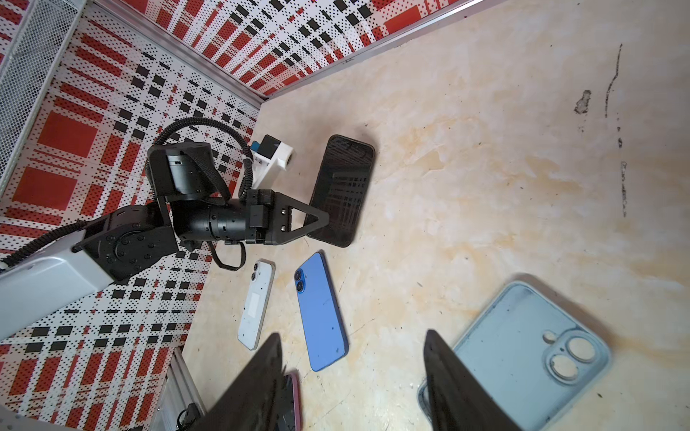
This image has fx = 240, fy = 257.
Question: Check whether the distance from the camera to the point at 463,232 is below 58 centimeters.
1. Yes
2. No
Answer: 1.

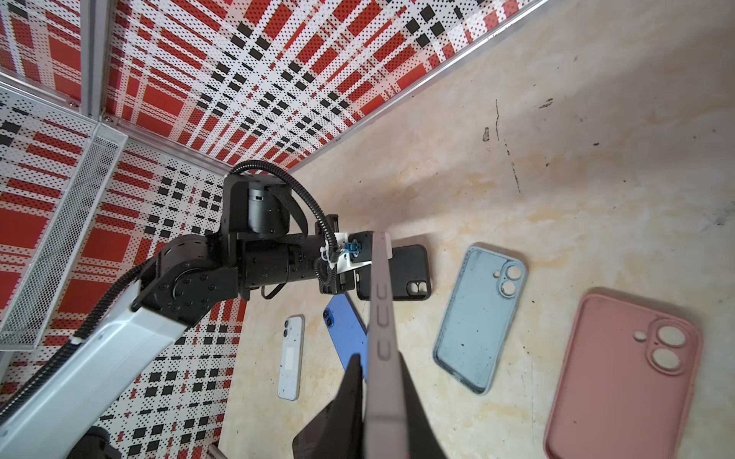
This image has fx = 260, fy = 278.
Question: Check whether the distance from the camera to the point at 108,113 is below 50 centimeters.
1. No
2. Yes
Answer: 1.

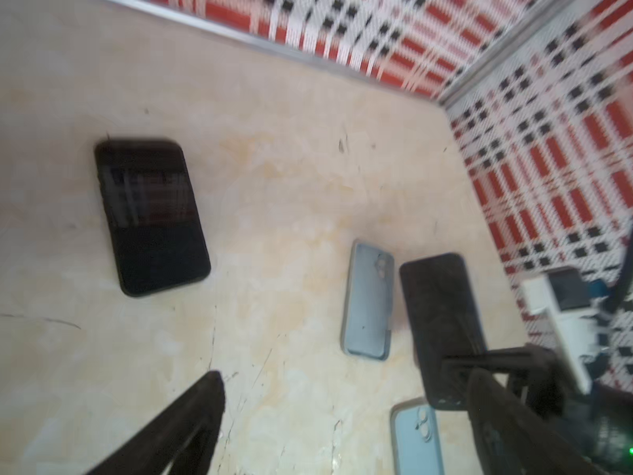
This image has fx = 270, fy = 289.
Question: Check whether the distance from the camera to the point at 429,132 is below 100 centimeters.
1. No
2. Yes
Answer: 2.

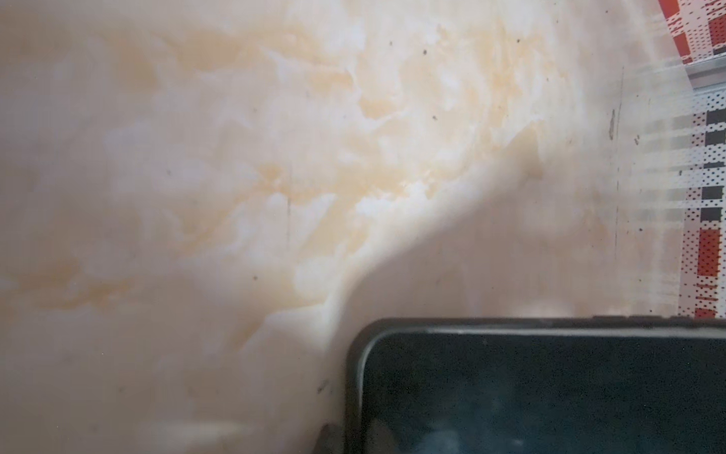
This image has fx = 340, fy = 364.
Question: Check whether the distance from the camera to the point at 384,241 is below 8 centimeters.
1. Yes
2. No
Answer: 2.

